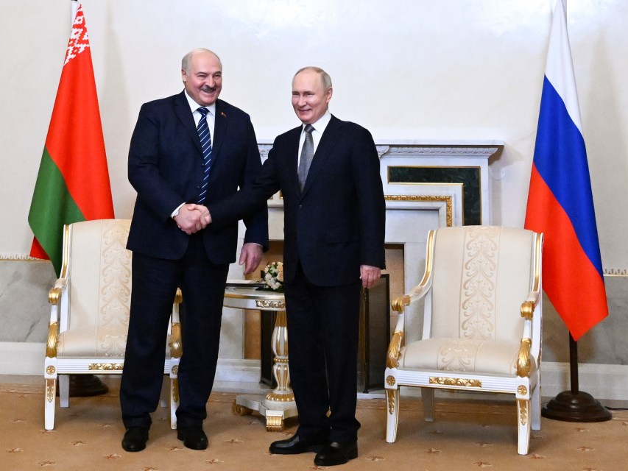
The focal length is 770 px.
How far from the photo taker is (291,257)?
3.31 m

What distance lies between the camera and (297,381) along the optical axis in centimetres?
336

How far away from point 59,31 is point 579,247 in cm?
380

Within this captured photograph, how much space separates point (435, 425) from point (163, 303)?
62.9 inches

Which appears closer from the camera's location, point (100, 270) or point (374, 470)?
point (374, 470)

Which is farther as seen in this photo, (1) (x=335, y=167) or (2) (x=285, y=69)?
(2) (x=285, y=69)

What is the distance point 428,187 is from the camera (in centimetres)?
482

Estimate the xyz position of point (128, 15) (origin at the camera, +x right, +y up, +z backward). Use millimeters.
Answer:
(-1289, 1531, -5304)

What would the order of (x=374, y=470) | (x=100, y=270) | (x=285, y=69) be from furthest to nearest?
(x=285, y=69)
(x=100, y=270)
(x=374, y=470)

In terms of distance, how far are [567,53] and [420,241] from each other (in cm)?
141

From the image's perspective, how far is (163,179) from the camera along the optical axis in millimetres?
3452

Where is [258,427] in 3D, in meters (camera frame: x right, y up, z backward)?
(-0.29, -0.99, -3.93)

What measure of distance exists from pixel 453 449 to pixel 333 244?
44.9 inches

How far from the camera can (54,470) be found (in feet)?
10.2

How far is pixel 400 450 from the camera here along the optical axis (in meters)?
3.50

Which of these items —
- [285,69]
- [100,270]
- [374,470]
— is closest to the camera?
[374,470]

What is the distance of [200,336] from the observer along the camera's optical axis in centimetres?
355

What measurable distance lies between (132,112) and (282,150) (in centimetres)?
223

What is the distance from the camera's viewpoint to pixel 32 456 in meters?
3.33

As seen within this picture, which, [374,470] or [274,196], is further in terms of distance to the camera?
[274,196]

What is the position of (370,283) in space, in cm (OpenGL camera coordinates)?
(24, -20, -324)

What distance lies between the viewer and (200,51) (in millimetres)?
3372

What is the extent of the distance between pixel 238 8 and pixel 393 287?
2155 millimetres
